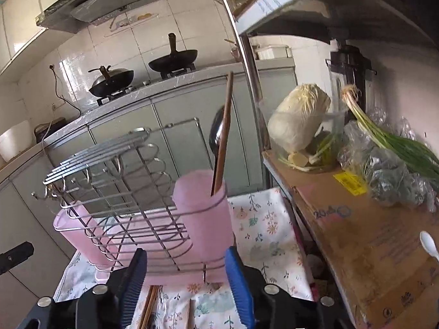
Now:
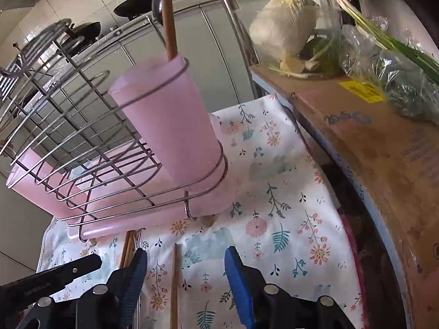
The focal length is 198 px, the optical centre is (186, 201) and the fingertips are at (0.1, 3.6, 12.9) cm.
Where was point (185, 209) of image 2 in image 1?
[203, 276]
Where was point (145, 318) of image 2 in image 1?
out of view
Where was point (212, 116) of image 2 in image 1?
[228, 204]
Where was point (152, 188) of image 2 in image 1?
[178, 255]
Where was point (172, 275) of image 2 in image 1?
[186, 320]
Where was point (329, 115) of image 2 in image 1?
[318, 210]
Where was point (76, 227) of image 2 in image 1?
[105, 272]
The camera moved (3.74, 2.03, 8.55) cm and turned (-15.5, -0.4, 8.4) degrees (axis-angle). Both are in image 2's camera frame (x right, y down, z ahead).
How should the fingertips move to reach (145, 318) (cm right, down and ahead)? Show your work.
Same point in image 1: out of view, so can't triangulate
Depth: about 18.6 cm
Right of the camera: about -4.5 cm
Down from the camera: about 13.0 cm
From the fingertips = (right, down, depth) - fingertips = (-4.5, 13.0, 18.6) - (0.1, 3.6, 12.9) = (-4.6, 9.4, 5.7) cm
Would the fingertips close on that exact spot? no
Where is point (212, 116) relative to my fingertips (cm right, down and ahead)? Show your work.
Same point in image 1: (228, 204)
Lens distortion: too large to triangulate
Depth: about 29.9 cm
Right of the camera: about 4.2 cm
Down from the camera: about -13.7 cm
From the fingertips = (right, down, depth) - fingertips = (4.2, -13.7, 29.9) - (0.1, 3.6, 12.9) = (4.1, -17.3, 17.0) cm
Would the fingertips close on that exact spot? no
